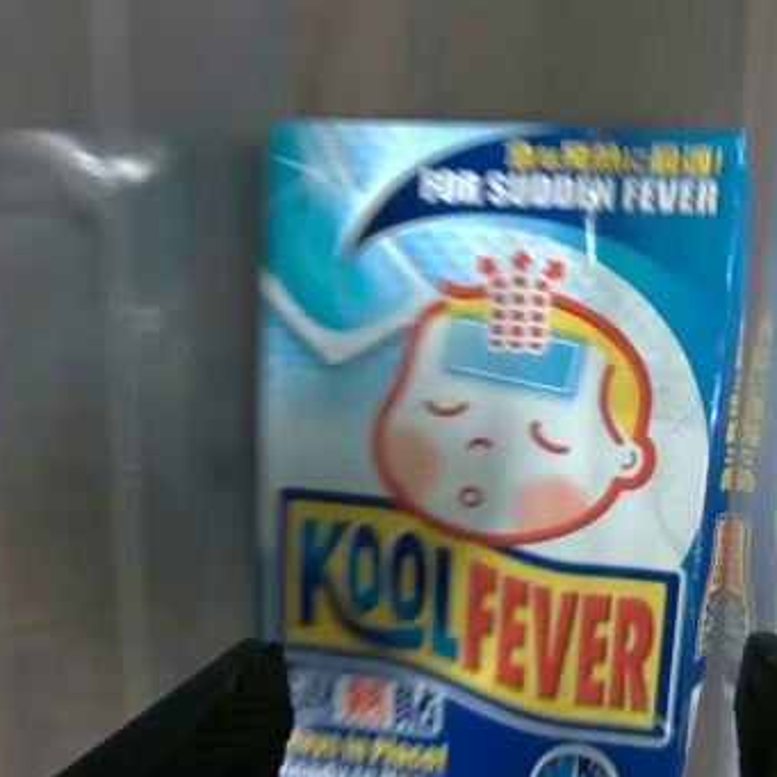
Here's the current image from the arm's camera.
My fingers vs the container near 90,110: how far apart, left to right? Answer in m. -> 0.109 m left
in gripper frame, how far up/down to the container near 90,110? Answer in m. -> 0.058 m up
